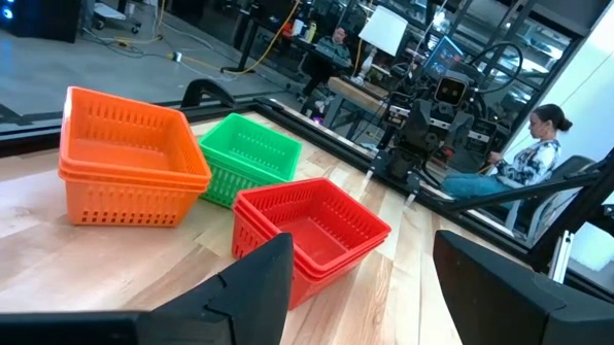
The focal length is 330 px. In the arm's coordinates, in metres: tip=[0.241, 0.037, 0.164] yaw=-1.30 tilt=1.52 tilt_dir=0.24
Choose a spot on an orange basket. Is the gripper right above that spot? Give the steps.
Orange basket: pixel (117, 174)
Where the gripper would land: below the picture
Offset right in the picture ≈ -0.148 m
Offset up in the picture ≈ 0.154 m
Picture right, in the arm's axes = (cos(yaw), sin(yaw)) = (cos(-1.30), sin(-1.30)) = (0.267, -0.964)
Picture up, in the arm's axes = (-sin(yaw), cos(yaw)) = (0.964, 0.267)
Move = offset right × picture right + offset up × picture up = -0.148 × (0.267, -0.964) + 0.154 × (0.964, 0.267) = (0.109, 0.184) m
Goal = tip + move = (0.241, 0.037) + (0.109, 0.184) = (0.350, 0.221) m
Distance to move = √(0.109² + 0.184²) = 0.214 m
Lined up (within 0.02 m)? 0.214 ≥ 0.02, so no
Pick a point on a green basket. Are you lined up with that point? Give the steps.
Green basket: pixel (250, 153)
Where the gripper would land: below the picture
Offset right in the picture ≈ -0.080 m
Offset up in the picture ≈ 0.402 m
Picture right, in the arm's axes = (cos(yaw), sin(yaw)) = (cos(-1.30), sin(-1.30)) = (0.267, -0.964)
Picture up, in the arm's axes = (-sin(yaw), cos(yaw)) = (0.964, 0.267)
Move = offset right × picture right + offset up × picture up = -0.080 × (0.267, -0.964) + 0.402 × (0.964, 0.267) = (0.366, 0.184) m
Goal = tip + move = (0.241, 0.037) + (0.366, 0.184) = (0.607, 0.221) m
Distance to move = √(0.366² + 0.184²) = 0.410 m
Lined up (within 0.02 m)? 0.410 ≥ 0.02, so no
